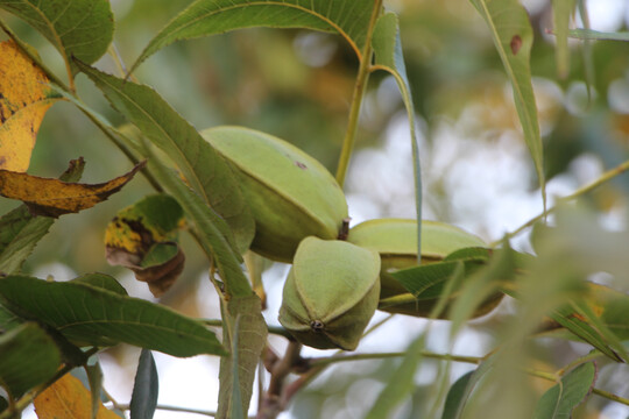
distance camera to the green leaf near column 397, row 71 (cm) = 29.6
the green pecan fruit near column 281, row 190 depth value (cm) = 30.5
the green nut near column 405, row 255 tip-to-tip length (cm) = 4.6
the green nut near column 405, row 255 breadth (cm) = 2.7
